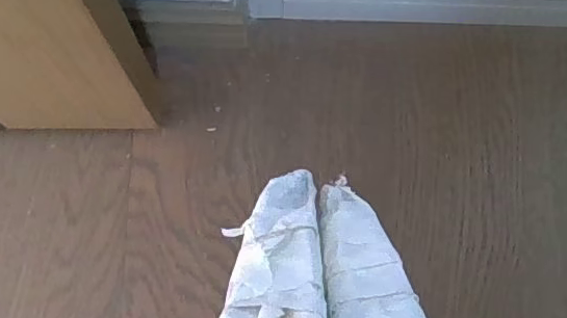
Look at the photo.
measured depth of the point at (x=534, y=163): 68.8 centimetres
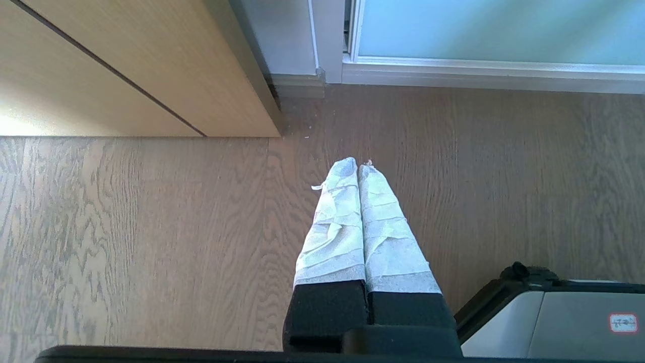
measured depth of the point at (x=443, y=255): 64.2 centimetres
